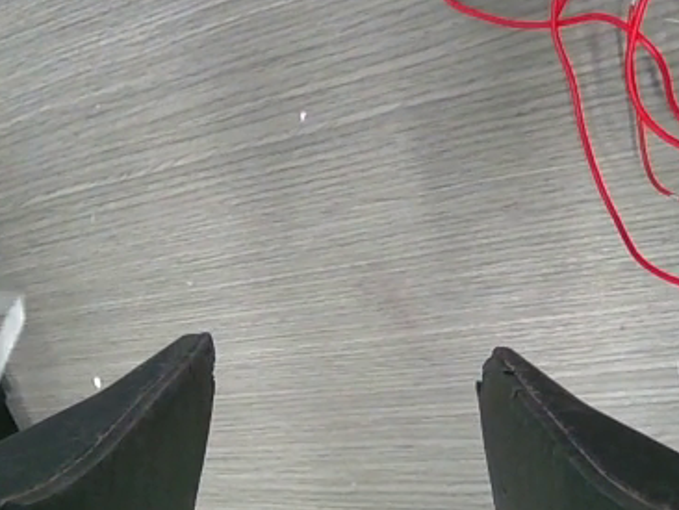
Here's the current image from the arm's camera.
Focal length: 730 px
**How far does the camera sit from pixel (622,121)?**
around 9.0 inches

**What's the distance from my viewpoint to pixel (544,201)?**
around 9.6 inches

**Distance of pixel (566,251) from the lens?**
around 9.7 inches

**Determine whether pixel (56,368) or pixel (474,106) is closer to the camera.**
pixel (474,106)

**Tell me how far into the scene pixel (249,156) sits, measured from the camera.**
around 11.1 inches

